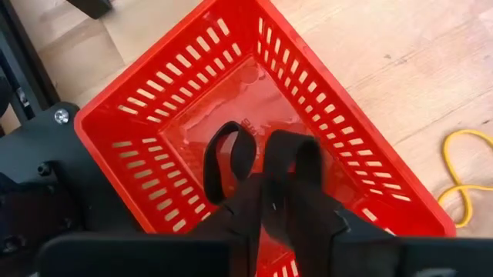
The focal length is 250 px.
Operator: Is the red basket at pixel (230, 115) leftward or rightward of the gripper? Answer in JSON.
Robot: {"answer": "left"}
Operator: Along the gripper's forward direction, how far do the fingertips have left to the red basket at pixel (230, 115) in m? Answer in JSON.
Robot: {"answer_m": 0.071}
Operator: From the end effector's own viewpoint, up or down to point at the red basket at pixel (230, 115)? Answer in JSON.
Robot: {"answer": "up"}
